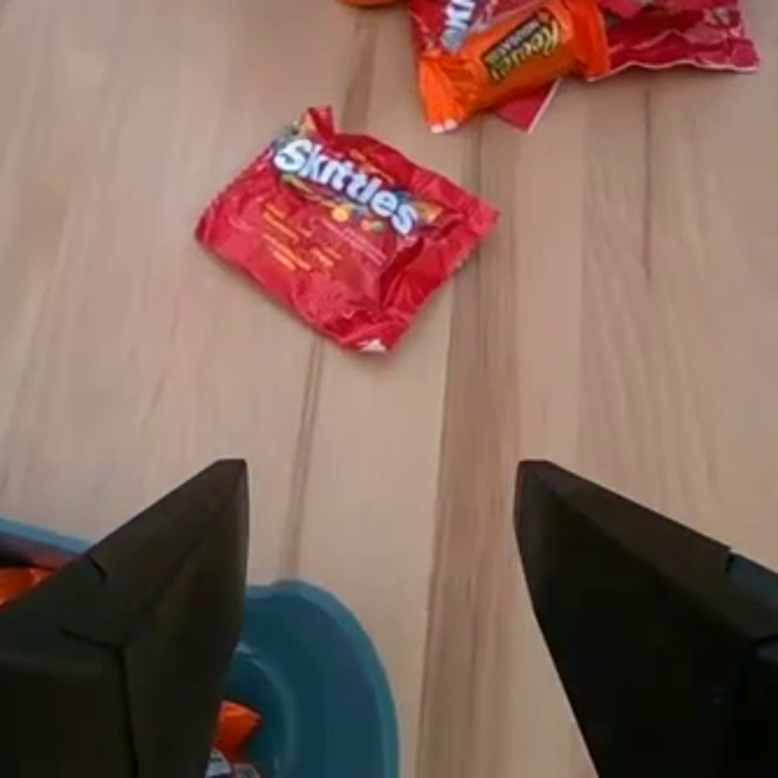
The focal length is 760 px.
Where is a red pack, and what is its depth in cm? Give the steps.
Pixel: (343, 227)
Endpoints: (260, 159), (434, 291)
Span in pixels = √((434 − 260)² + (291 − 159)²) = 218 px
Physical span ≈ 8.1 cm
Distance from the camera = focal length × physical span / span in pixels = 760 × 8.1 / 218 = 28.2 cm
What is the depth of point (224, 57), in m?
0.301
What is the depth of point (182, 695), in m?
0.072
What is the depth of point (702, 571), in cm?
7.1
